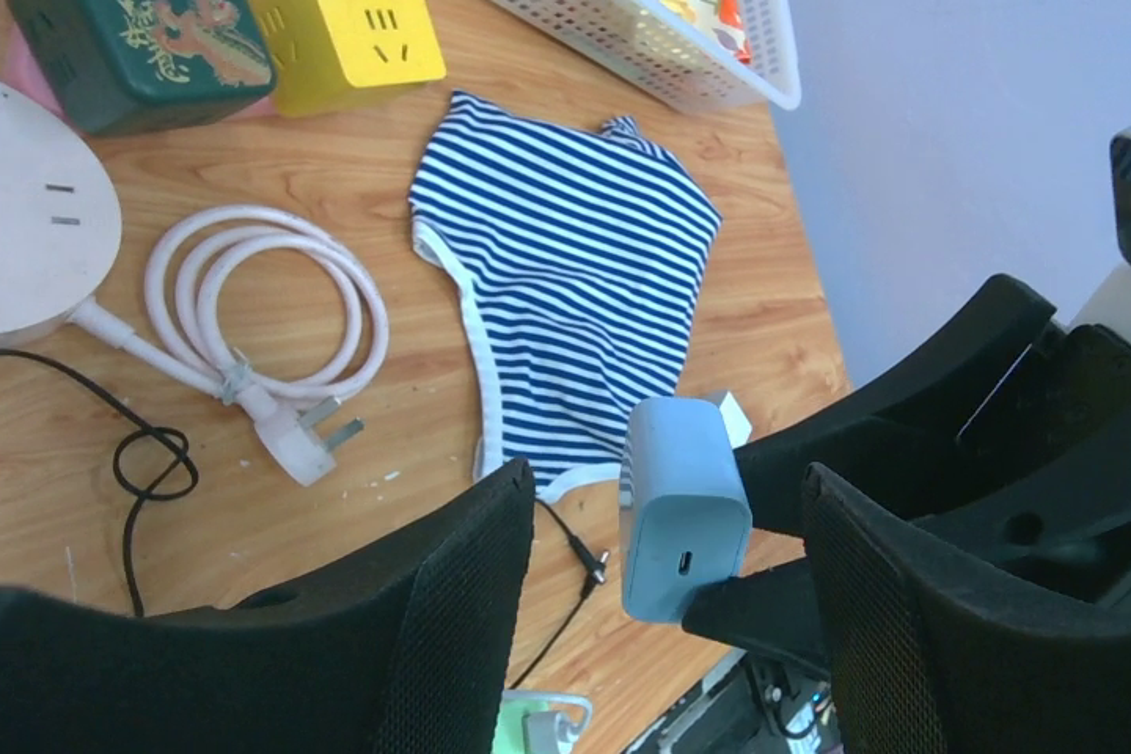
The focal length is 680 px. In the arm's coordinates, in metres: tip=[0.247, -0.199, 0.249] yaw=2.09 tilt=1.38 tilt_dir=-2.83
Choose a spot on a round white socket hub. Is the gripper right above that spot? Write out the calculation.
Round white socket hub: pixel (55, 219)
Spot straight below the gripper: (650, 471)
Gap right in the image ≈ -0.110 m
Gap up in the image ≈ 0.108 m
Image right, in the arm's axes = (cos(yaw), sin(yaw)) = (cos(2.09), sin(2.09)) = (-0.496, 0.868)
Image up, in the arm's axes = (-sin(yaw), cos(yaw)) = (-0.868, -0.496)
Move = gap right * image right + gap up * image up = -0.110 * (-0.496, 0.868) + 0.108 * (-0.868, -0.496) = (-0.039, -0.149) m
New position = tip + move = (0.247, -0.199) + (-0.039, -0.149) = (0.208, -0.348) m
Length of the move = sqrt((-0.039)^2 + (-0.149)^2) = 0.154 m
Lined up (within 0.02 m)? 0.154 >= 0.02, so no
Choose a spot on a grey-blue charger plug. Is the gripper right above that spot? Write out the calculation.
Grey-blue charger plug: pixel (685, 514)
Spot straight below the gripper: (650, 471)
Gap right in the image ≈ 0.009 m
Gap up in the image ≈ -0.008 m
Image right, in the arm's axes = (cos(yaw), sin(yaw)) = (cos(2.09), sin(2.09)) = (-0.496, 0.868)
Image up, in the arm's axes = (-sin(yaw), cos(yaw)) = (-0.868, -0.496)
Move = gap right * image right + gap up * image up = 0.009 * (-0.496, 0.868) + (-0.008) * (-0.868, -0.496) = (0.002, 0.012) m
New position = tip + move = (0.247, -0.199) + (0.002, 0.012) = (0.249, -0.187) m
Length of the move = sqrt(0.002^2 + 0.012^2) = 0.012 m
Lined up (within 0.02 m)? 0.012 < 0.02, so yes
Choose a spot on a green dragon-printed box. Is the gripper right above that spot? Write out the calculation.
Green dragon-printed box: pixel (153, 63)
Spot straight below the gripper: (650, 471)
Gap right in the image ≈ -0.104 m
Gap up in the image ≈ 0.147 m
Image right, in the arm's axes = (cos(yaw), sin(yaw)) = (cos(2.09), sin(2.09)) = (-0.496, 0.868)
Image up, in the arm's axes = (-sin(yaw), cos(yaw)) = (-0.868, -0.496)
Move = gap right * image right + gap up * image up = -0.104 * (-0.496, 0.868) + 0.147 * (-0.868, -0.496) = (-0.076, -0.163) m
New position = tip + move = (0.247, -0.199) + (-0.076, -0.163) = (0.171, -0.362) m
Length of the move = sqrt((-0.076)^2 + (-0.163)^2) = 0.180 m
Lined up (within 0.02 m)? 0.180 >= 0.02, so no
